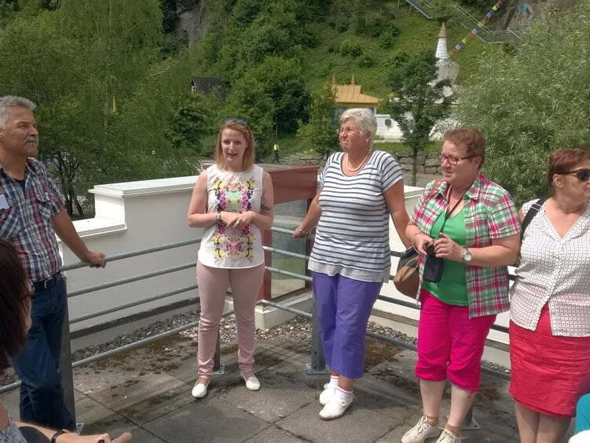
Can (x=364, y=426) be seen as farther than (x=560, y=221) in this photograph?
Yes

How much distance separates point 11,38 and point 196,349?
11.3 meters

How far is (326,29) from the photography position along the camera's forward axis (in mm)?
61219

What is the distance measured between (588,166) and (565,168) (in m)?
0.09

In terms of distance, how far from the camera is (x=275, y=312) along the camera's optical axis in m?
5.04

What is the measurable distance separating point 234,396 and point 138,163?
1137 centimetres

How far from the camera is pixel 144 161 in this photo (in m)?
14.3

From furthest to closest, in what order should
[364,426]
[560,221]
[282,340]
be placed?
1. [282,340]
2. [364,426]
3. [560,221]

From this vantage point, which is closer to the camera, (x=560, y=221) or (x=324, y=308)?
(x=560, y=221)

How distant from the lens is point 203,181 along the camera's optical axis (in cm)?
328

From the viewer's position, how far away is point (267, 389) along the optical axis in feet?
11.9

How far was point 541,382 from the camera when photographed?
2490mm

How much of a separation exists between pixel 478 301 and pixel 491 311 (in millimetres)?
77

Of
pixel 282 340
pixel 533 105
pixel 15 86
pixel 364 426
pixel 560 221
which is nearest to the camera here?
pixel 560 221

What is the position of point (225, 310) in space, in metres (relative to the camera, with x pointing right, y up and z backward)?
(-0.66, -0.84, -5.34)

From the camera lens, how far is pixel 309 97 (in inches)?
1733

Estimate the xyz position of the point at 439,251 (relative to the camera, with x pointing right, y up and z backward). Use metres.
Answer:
(0.66, -0.14, -2.60)

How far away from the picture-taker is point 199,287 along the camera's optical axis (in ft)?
11.1

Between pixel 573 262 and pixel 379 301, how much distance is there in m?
3.22

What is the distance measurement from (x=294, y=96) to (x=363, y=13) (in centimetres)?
2131

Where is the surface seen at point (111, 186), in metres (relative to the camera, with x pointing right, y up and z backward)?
(-1.60, 0.30, -4.90)

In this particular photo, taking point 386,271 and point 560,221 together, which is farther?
point 386,271

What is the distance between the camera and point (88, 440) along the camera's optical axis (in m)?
1.51
